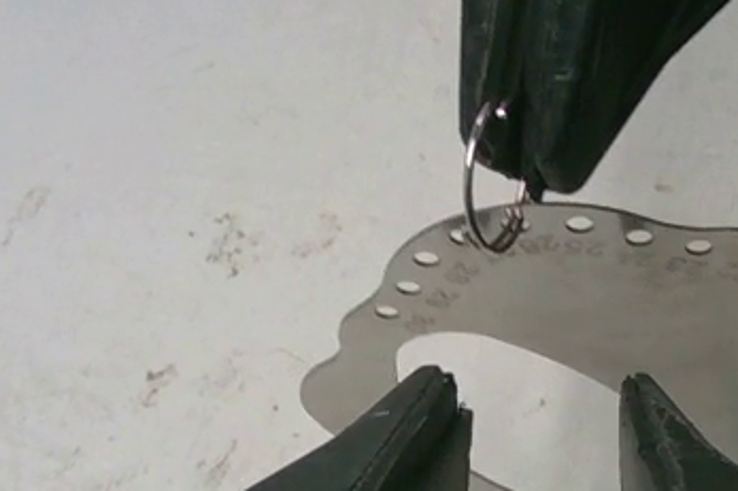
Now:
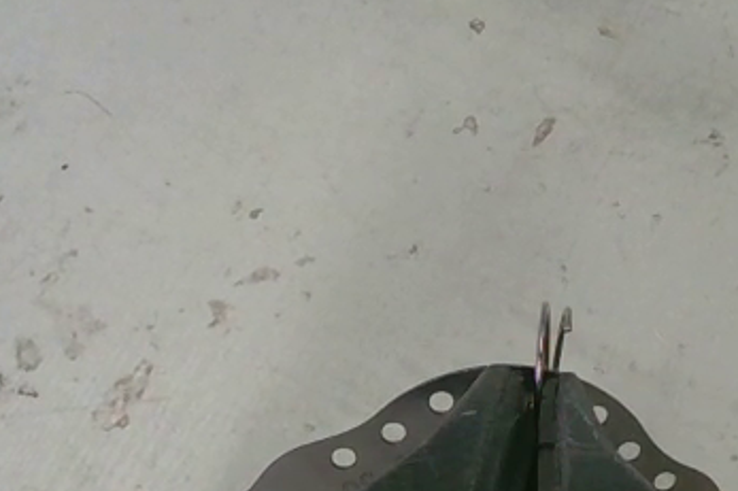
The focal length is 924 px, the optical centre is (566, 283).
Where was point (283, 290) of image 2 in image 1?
hidden
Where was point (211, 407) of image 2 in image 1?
out of view
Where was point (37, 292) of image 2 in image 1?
out of view
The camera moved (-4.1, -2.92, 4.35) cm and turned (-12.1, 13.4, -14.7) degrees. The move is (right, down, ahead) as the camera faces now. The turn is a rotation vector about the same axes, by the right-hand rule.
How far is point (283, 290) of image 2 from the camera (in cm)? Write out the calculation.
Same point in image 1: hidden, so can't triangulate
Depth by eye ≈ 27.4 cm
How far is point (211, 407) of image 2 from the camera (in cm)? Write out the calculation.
Same point in image 1: out of view, so can't triangulate
Depth by eye ≈ 26.2 cm
